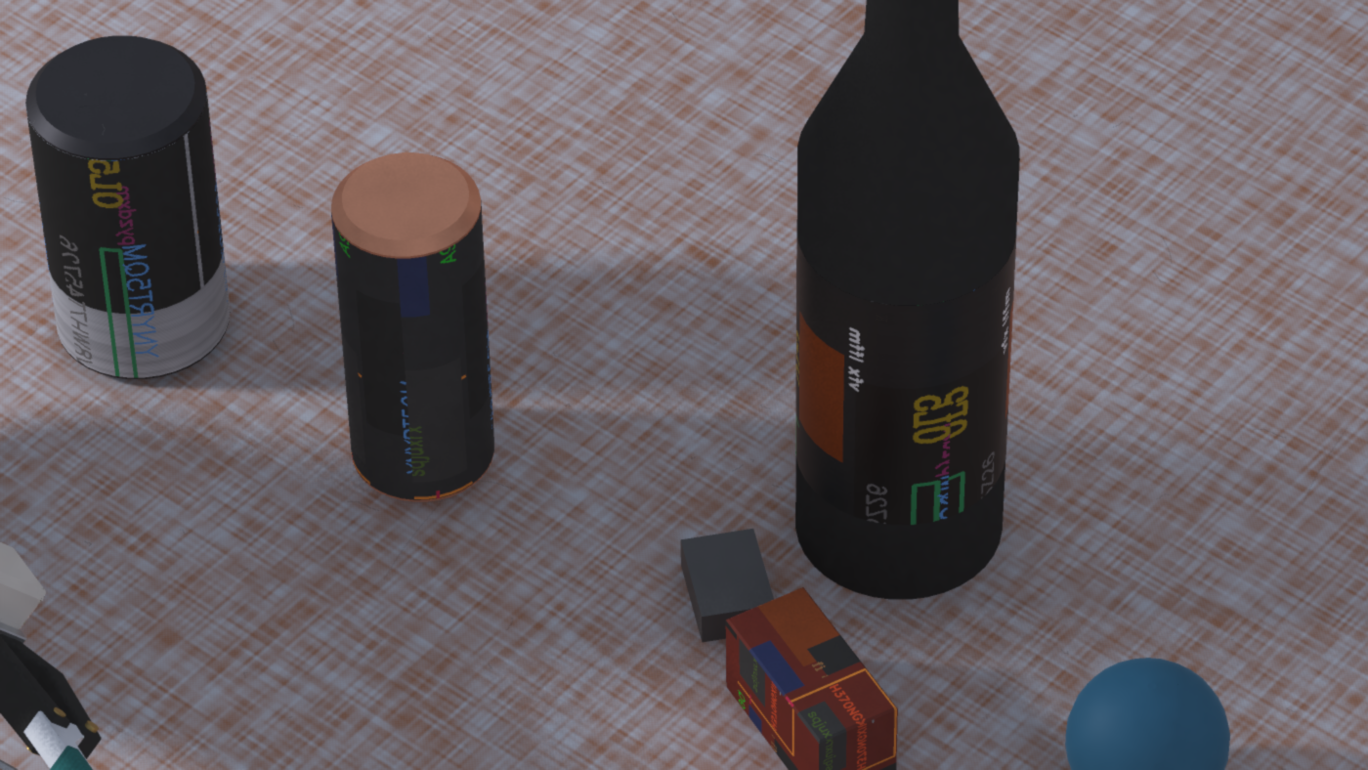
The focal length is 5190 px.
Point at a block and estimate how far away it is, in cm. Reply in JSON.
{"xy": [723, 578], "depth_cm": 186.4}
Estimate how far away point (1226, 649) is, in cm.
185.6
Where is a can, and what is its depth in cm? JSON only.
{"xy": [129, 206], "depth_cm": 188.8}
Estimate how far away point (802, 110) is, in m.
2.057
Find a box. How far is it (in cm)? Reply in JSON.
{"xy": [808, 688], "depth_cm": 179.7}
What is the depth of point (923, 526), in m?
1.848
